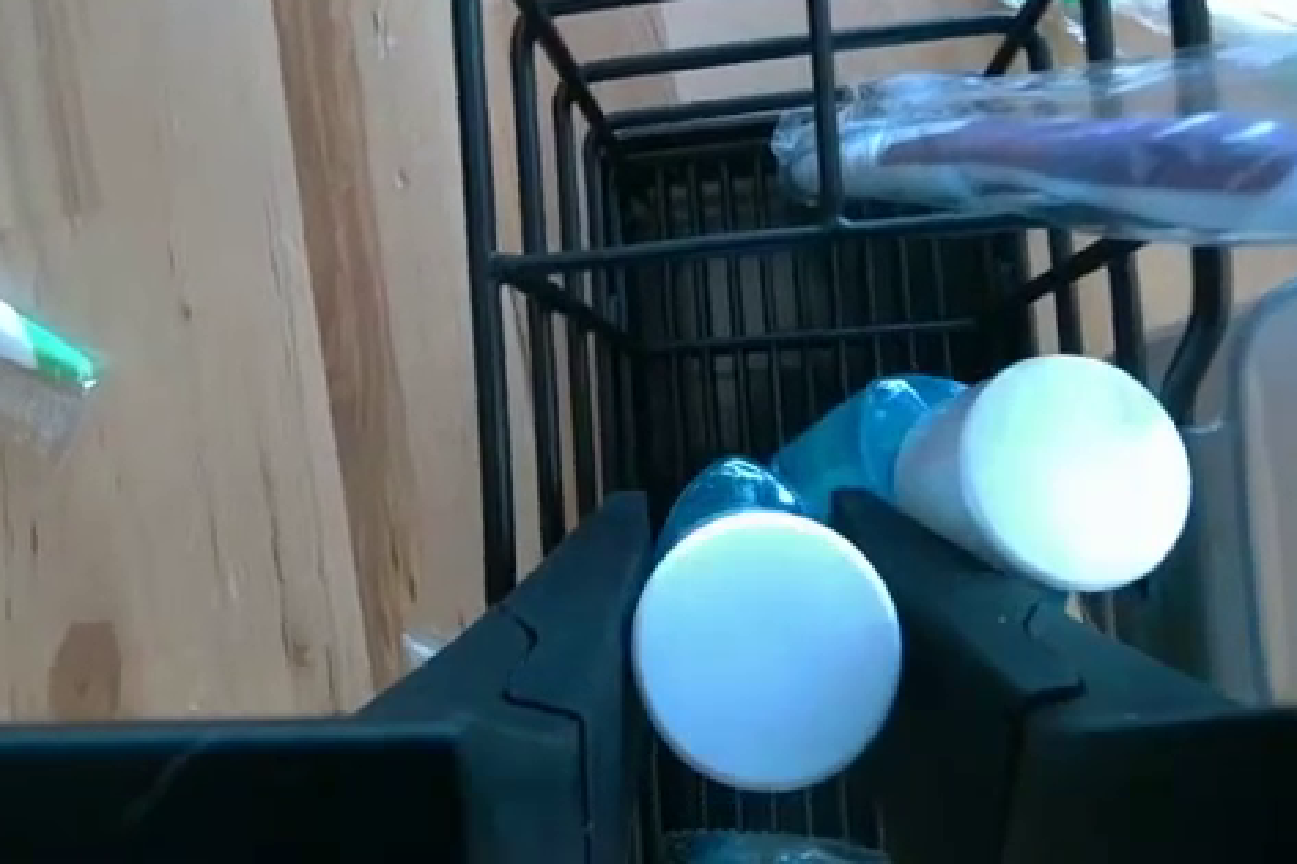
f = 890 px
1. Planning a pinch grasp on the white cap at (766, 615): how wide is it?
21 millimetres.
